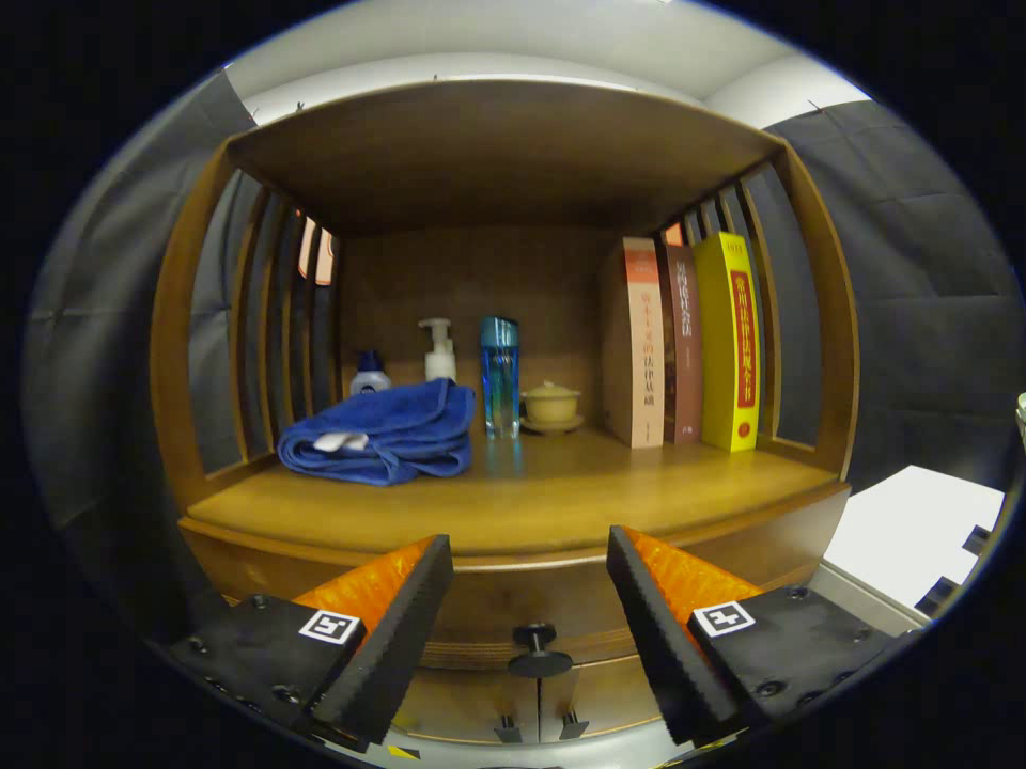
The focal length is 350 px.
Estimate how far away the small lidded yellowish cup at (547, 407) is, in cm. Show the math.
True size: about 7.0 cm
Edges: (525, 407), (577, 407)
Size in the image = 577 - 525 = 52 px
Depth = focal length * true size / size in the image = 350 * 7.0 / 52 = 47.1 cm
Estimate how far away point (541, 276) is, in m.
0.531
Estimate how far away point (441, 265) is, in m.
0.514
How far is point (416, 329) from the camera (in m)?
0.518
